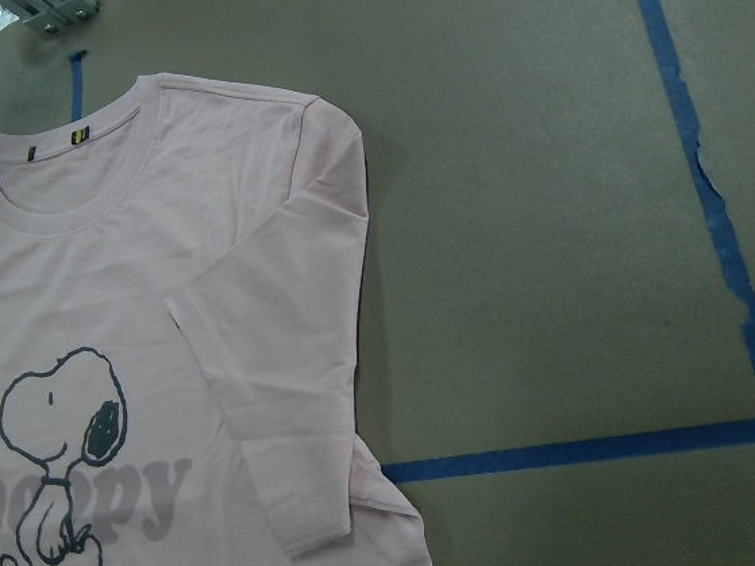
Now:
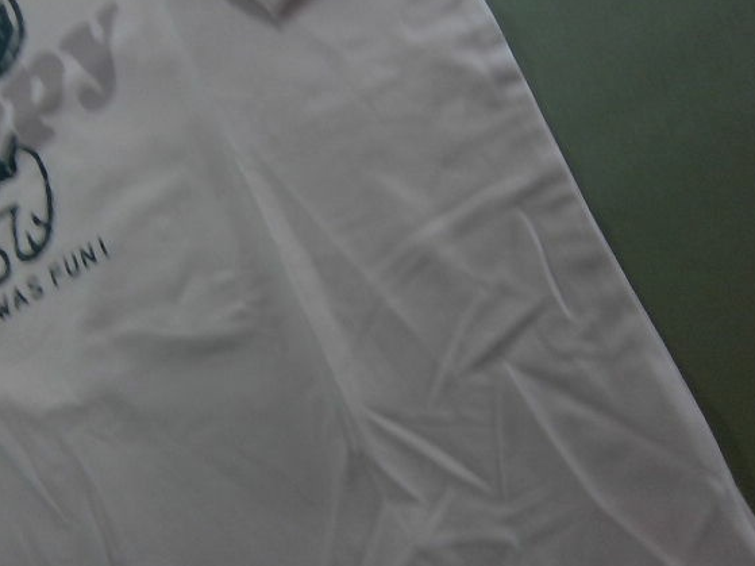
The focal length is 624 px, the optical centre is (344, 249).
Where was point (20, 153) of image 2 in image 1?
[90, 540]
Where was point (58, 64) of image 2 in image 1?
[138, 485]
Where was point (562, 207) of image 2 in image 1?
out of view
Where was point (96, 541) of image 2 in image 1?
out of view
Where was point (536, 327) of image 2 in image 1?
out of view
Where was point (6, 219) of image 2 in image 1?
out of view
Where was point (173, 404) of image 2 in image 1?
out of view
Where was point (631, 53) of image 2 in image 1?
out of view
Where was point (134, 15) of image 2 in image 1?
[200, 482]
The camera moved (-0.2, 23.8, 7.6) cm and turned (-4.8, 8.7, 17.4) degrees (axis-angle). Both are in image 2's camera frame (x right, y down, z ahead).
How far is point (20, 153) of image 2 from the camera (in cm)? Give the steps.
Same point in image 1: (90, 540)
Lens distortion: small
Corrected for the turn = (90, 540) rotated by (4.8, -8.7, -17.4) degrees = (83, 573)
Parallax in y = 573 - 153 = 420 px
Pixels from centre = 573 - 249 = 324 px
Depth = (focal length * move down - pixels from centre * move ahead) / parallax = (624 * 23.8 - 324 * 7.6) / 420 = (14851.2 - 2462.4) / 420 = 12388.8 / 420 = 29.5 cm
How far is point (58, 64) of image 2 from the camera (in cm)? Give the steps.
Same point in image 1: (138, 485)
Lens distortion: small
Corrected for the turn = (138, 485) rotated by (4.8, -8.7, -17.4) degrees = (113, 504)
Parallax in y = 504 - 64 = 440 px
Pixels from centre = 504 - 249 = 255 px
Depth = (focal length * move down - pixels from centre * move ahead) / parallax = (624 * 23.8 - 255 * 7.6) / 440 = (14851.2 - 1938) / 440 = 12913.2 / 440 = 29.3 cm
